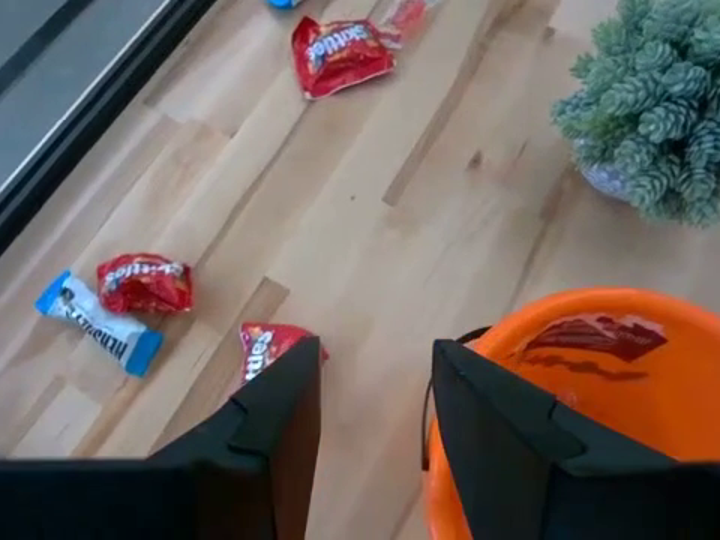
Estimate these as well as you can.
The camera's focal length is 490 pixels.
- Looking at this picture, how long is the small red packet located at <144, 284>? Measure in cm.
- roughly 6.4 centimetres
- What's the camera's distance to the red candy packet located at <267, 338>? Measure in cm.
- roughly 32.3 centimetres
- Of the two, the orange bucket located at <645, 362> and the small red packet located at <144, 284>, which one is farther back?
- the small red packet
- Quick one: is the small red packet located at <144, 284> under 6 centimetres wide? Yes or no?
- yes
